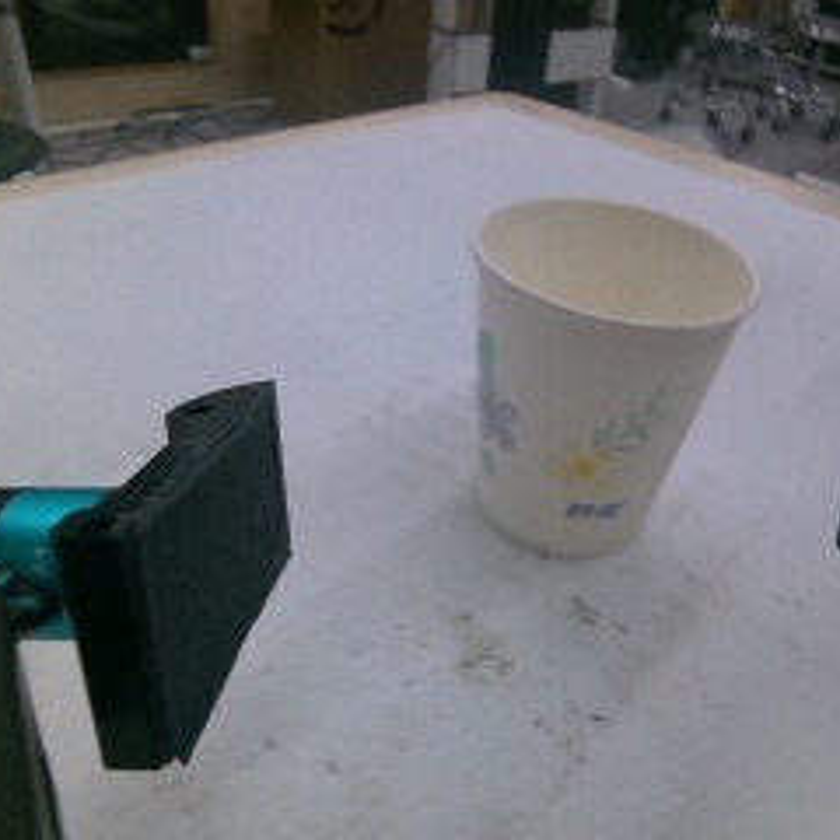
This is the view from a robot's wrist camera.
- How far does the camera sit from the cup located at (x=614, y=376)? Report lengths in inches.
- Looks like 6.7 inches.
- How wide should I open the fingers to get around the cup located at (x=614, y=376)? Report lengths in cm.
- 5.8 centimetres or so.
